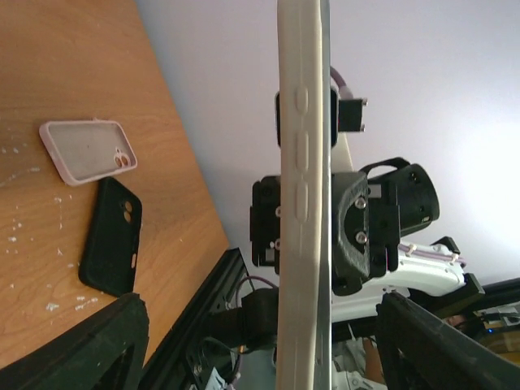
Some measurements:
Query: Where, right or left, would the pale phone case at (89, 150) be in a top-bottom flipped copy of the picture?
Result: Left
Query: Splitting the image down the middle, would the right piece hold less or more of the black case at (107, 271) than the left piece?
Result: Less
